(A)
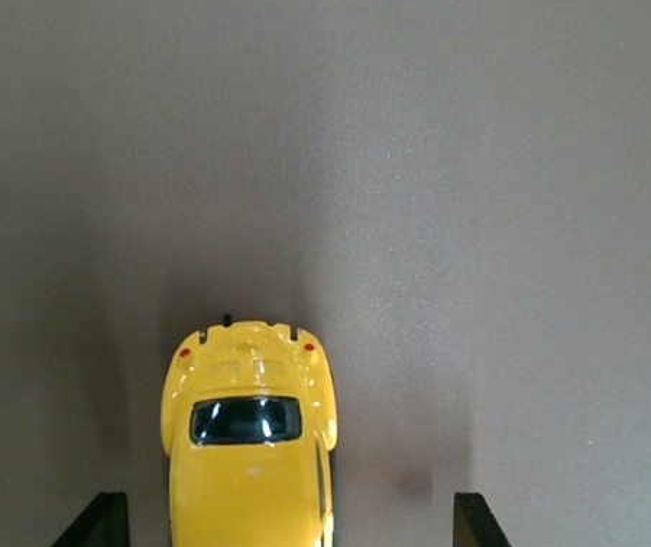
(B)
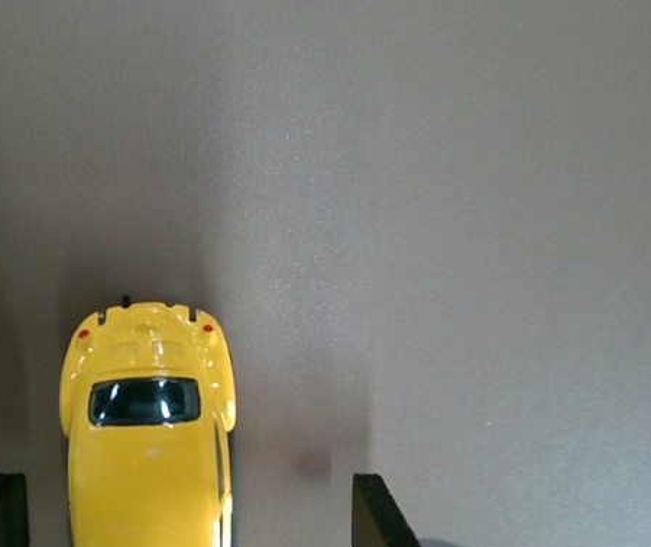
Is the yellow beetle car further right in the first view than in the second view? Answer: yes
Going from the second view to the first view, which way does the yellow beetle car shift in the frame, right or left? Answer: right
